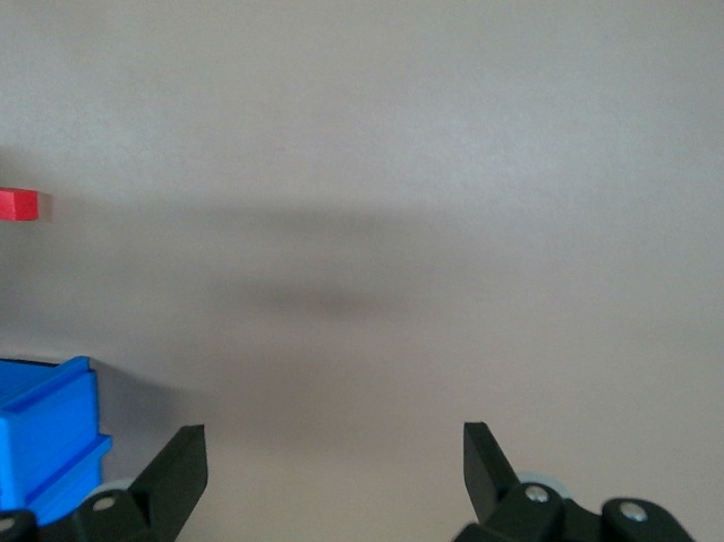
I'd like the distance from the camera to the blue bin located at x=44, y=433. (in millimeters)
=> approximately 503 mm
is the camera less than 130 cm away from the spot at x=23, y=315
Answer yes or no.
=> yes
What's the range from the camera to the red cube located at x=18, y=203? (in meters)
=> approximately 0.528 m
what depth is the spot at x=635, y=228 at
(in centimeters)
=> approximately 46.7 cm
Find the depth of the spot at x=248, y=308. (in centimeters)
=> approximately 54.4 cm
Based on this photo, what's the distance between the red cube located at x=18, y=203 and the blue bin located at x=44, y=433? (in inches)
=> approximately 10.9 in
